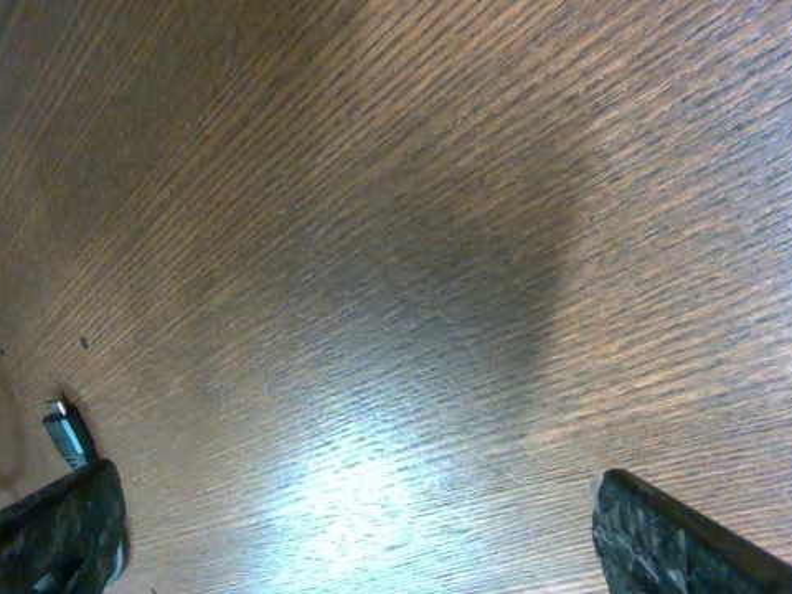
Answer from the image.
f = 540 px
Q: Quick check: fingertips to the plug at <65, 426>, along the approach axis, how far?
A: 11.3 cm
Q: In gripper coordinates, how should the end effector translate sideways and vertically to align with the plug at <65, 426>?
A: left: 13.0 cm and down: 7.6 cm
